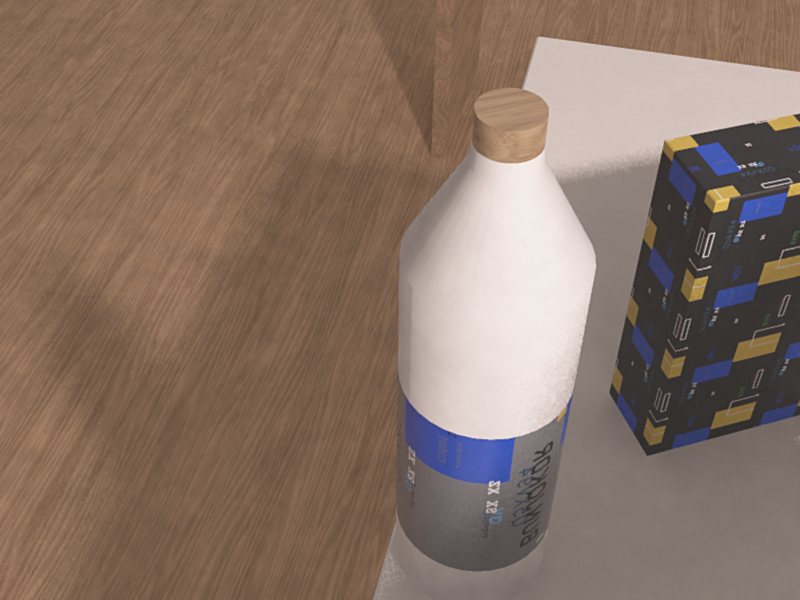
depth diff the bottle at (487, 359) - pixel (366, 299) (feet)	-5
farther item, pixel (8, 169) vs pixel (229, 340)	pixel (8, 169)
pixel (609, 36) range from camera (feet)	9
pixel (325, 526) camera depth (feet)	6
